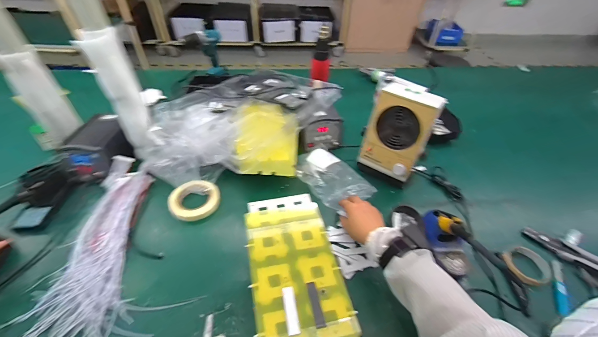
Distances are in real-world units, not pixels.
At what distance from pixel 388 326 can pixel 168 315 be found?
0.409 metres

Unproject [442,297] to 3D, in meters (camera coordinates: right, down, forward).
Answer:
(0.217, 0.196, 0.406)

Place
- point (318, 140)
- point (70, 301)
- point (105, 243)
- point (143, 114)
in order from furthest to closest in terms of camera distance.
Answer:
point (318, 140) → point (143, 114) → point (105, 243) → point (70, 301)

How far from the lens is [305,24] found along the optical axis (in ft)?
8.099

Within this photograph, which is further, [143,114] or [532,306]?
[143,114]

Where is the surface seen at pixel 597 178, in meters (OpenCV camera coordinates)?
(1.205, 0.039, 1.077)

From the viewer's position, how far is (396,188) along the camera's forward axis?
0.726 meters

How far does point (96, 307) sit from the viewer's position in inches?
19.05

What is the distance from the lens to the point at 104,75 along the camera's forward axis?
1.979 feet

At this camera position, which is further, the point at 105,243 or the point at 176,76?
the point at 176,76

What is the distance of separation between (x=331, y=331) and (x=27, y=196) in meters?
0.723

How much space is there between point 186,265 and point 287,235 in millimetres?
258

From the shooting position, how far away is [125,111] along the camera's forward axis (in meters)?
0.666

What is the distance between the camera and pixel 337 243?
0.616m

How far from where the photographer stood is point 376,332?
49.1cm

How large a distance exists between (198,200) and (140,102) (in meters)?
0.286

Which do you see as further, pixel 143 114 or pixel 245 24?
pixel 245 24

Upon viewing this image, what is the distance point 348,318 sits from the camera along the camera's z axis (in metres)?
0.375

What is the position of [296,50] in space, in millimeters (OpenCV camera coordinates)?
(-24, -1153, 2619)

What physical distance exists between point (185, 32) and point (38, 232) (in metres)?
2.407

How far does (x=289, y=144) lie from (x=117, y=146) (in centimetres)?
45.2

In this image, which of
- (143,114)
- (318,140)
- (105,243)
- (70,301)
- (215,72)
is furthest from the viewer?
(215,72)

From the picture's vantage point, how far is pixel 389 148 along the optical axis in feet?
2.239
